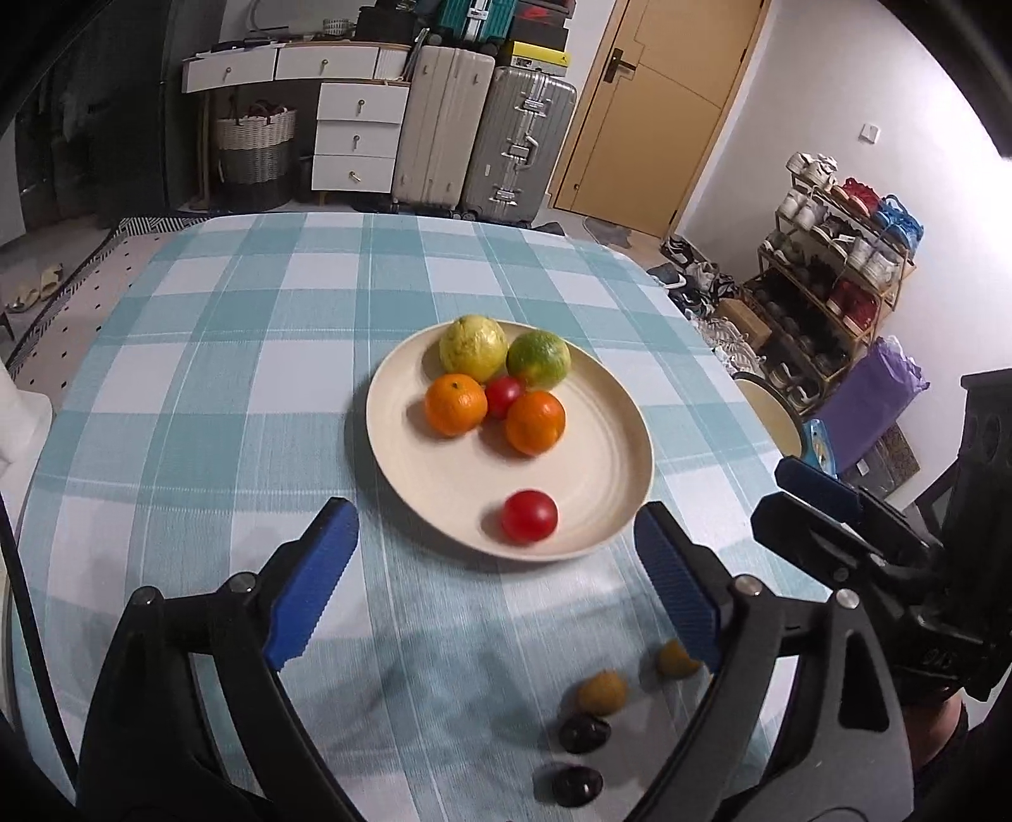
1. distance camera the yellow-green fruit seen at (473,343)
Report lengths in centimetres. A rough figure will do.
31 cm.
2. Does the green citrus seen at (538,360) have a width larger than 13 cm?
No.
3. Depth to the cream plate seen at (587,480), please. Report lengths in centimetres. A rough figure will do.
30 cm.
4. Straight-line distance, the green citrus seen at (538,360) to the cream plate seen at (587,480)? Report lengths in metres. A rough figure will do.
0.11 m.
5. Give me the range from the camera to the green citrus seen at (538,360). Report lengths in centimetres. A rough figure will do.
32 cm.
